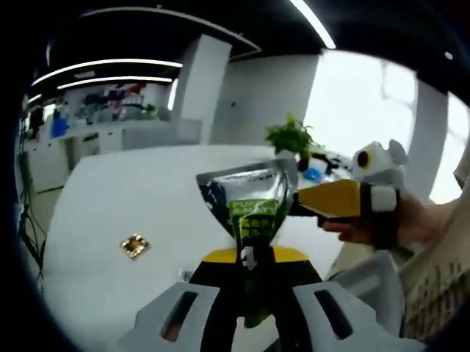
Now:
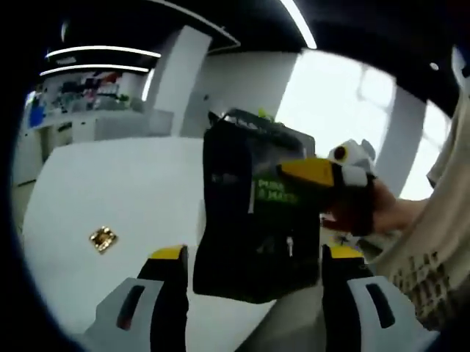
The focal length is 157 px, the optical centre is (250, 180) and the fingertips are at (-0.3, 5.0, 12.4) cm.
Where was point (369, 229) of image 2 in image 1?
[393, 243]
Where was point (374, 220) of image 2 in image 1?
[399, 235]
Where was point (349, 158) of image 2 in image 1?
[372, 166]
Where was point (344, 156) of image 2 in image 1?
[367, 163]
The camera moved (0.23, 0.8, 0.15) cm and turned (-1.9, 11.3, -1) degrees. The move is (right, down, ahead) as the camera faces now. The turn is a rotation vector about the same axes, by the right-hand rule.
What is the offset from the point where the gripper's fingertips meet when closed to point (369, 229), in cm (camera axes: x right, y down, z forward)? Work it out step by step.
In image 1: (393, 243)
Lens distortion: too large to triangulate
Estimated depth ≈ 17.2 cm
Right of the camera ≈ 17.4 cm
Down from the camera ≈ 7.2 cm
From the fingertips = (right, down, depth) − fingertips = (17.4, 7.2, 17.2) − (-0.3, 5.0, 12.4) = (17.7, 2.2, 4.8) cm
Would closing now pinch that exact spot? no
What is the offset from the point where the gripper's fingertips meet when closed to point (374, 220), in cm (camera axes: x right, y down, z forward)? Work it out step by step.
In image 1: (399, 235)
Lens distortion: too large to triangulate
Estimated depth ≈ 16.8 cm
Right of the camera ≈ 18.0 cm
Down from the camera ≈ 5.8 cm
From the fingertips = (right, down, depth) − fingertips = (18.0, 5.8, 16.8) − (-0.3, 5.0, 12.4) = (18.3, 0.8, 4.4) cm
Would closing now pinch that exact spot? no
